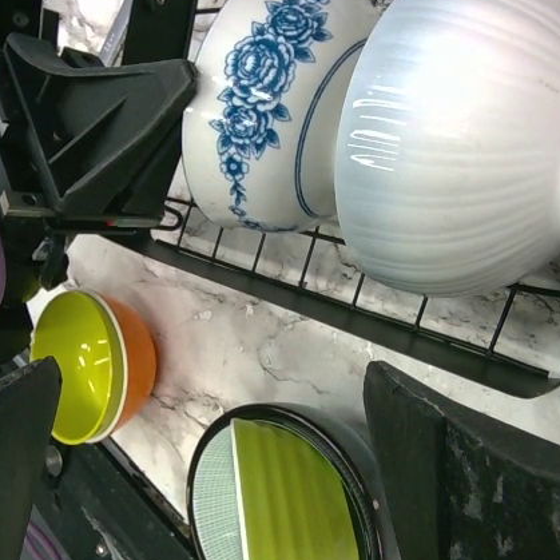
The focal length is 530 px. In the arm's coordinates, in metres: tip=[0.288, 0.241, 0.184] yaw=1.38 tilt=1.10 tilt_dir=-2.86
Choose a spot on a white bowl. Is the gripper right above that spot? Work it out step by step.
White bowl: pixel (282, 46)
Going straight down, the gripper lands at: (425, 351)
Gap right in the image ≈ 0.003 m
Gap up in the image ≈ 0.109 m
Image right, in the arm's axes = (cos(yaw), sin(yaw)) = (cos(1.38), sin(1.38)) = (0.190, 0.982)
Image up, in the arm's axes = (-sin(yaw), cos(yaw)) = (-0.982, 0.190)
Move = gap right × image right + gap up × image up = 0.003 × (0.190, 0.982) + 0.109 × (-0.982, 0.190) = (-0.106, 0.024) m
New position = tip + move = (0.288, 0.241) + (-0.106, 0.024) = (0.182, 0.265) m
Length of the move = √((-0.106)² + 0.024²) = 0.109 m
Lined up (within 0.02 m)? 0.109 ≥ 0.02, so no
